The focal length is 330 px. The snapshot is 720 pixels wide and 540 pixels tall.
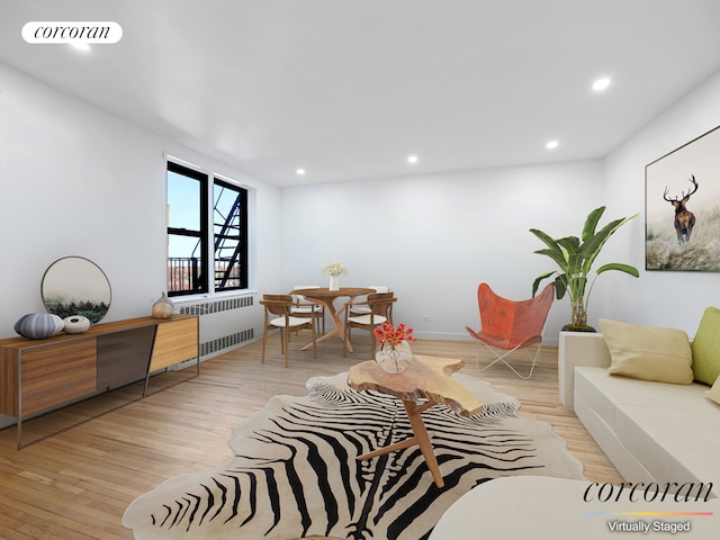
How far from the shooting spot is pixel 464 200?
17.6ft

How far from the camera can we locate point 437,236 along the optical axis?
18.0 feet

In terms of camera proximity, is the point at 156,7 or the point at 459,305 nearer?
the point at 156,7

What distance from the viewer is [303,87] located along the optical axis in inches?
110

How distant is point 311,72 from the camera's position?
2.58m

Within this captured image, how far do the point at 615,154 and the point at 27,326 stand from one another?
21.0 ft

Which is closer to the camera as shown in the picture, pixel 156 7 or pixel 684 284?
pixel 156 7

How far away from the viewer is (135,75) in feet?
8.56

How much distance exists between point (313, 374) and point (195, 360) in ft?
5.39

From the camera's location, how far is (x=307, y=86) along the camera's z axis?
2768 millimetres

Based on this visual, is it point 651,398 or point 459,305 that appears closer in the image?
point 651,398

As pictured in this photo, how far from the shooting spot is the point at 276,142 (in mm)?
4039

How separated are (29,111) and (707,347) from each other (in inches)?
210

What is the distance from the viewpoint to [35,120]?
271 centimetres

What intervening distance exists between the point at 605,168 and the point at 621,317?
213cm

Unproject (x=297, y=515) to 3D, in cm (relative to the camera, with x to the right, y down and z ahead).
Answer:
(-31, 122, 162)

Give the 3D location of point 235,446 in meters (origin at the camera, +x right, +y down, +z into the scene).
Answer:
(-0.86, 1.21, 2.25)

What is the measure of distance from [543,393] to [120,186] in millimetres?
4795

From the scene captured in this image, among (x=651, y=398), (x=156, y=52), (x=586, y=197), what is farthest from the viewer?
(x=586, y=197)

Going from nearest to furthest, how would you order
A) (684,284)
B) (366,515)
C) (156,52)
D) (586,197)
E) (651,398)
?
(366,515)
(651,398)
(156,52)
(684,284)
(586,197)

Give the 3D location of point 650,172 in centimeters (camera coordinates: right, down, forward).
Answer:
(301, -101, 337)

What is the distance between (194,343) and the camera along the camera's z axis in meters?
3.71

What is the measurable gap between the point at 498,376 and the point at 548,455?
5.39 ft
